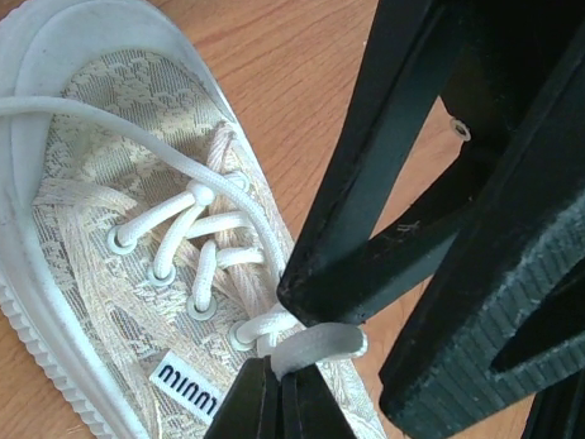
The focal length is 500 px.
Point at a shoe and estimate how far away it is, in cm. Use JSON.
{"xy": [132, 258], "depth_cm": 15.0}
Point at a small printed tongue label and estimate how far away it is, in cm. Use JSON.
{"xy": [174, 376], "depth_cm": 14.1}
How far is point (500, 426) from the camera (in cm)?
30.5
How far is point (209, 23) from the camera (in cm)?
24.3
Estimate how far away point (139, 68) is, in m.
0.164
